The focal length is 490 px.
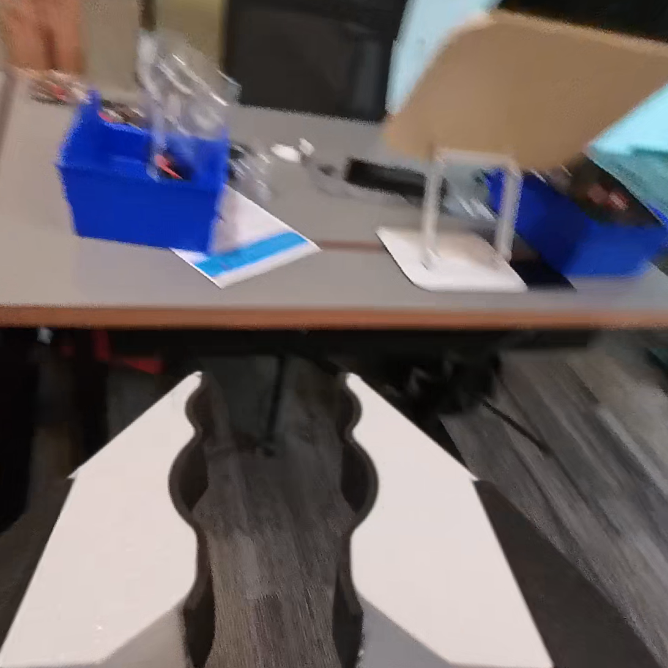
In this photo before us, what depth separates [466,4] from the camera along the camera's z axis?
3702mm

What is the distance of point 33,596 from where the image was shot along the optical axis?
60 millimetres

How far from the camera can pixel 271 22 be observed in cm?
125.0

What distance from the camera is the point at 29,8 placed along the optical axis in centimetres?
125.8

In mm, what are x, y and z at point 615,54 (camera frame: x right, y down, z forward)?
(323, -314, 706)

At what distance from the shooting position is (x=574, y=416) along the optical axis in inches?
75.40

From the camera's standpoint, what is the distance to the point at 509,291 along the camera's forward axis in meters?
0.89

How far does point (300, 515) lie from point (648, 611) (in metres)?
0.98

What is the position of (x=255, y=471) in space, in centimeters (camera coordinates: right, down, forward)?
(-22.7, 39.9, 131.5)

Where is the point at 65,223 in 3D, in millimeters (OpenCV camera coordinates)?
(-390, -149, 701)

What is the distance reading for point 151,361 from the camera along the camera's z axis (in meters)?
1.45

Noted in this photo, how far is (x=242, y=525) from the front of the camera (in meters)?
1.18

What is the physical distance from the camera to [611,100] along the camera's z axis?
78.3 centimetres
